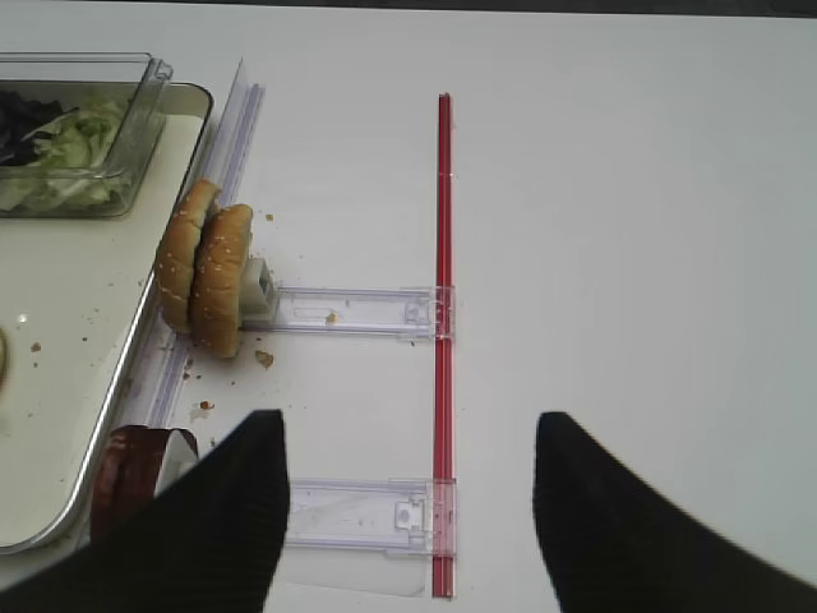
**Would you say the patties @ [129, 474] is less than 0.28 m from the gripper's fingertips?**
Yes

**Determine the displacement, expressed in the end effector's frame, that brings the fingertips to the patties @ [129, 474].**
Left 0.127 m, down 0.109 m and forward 0.135 m

